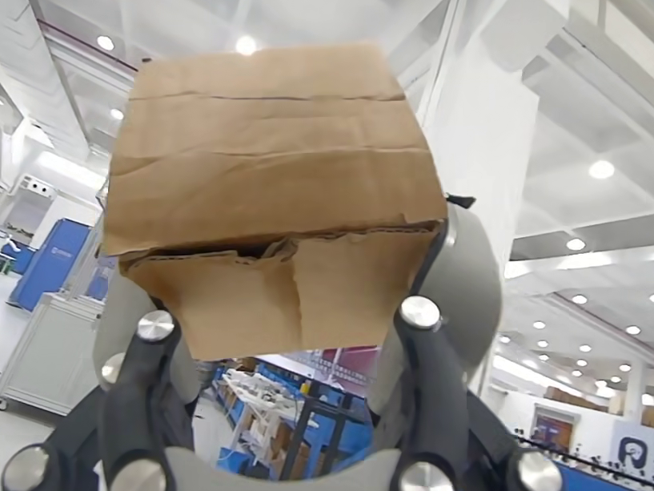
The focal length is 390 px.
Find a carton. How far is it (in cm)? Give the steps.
Pixel: (272, 172)
Endpoints: (104, 217), (440, 187)
Apparent span = √((440 - 104)² + (217 - 187)²) = 337 px
Real span ≈ 8.3 cm
Distance from the camera = focal length × real span / apparent span = 390 × 8.3 / 337 = 9.6 cm
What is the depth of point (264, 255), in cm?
9.6
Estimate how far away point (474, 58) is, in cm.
259.5
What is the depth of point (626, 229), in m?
5.04
